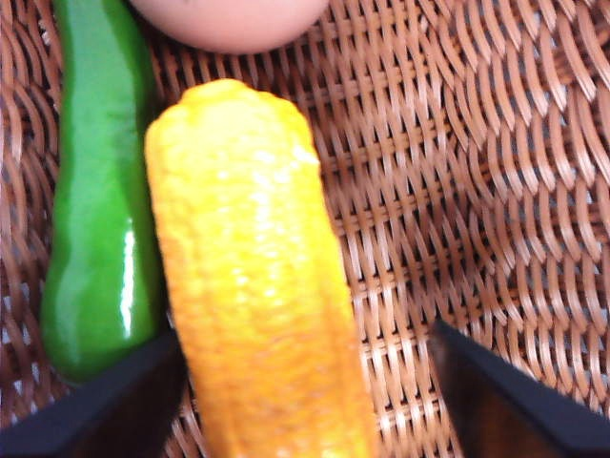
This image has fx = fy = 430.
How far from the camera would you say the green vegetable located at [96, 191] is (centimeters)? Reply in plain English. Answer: That's 11.1 cm.
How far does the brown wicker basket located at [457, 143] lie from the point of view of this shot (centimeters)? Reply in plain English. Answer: The camera is 15.0 cm from the brown wicker basket located at [457, 143].
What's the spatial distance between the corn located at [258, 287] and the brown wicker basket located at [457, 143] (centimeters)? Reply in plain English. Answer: It comes to 9.2 cm.
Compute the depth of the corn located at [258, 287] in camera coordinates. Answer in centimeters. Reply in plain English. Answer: 9.7 cm or so.
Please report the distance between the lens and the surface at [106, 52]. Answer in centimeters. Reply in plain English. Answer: Roughly 11.5 cm.
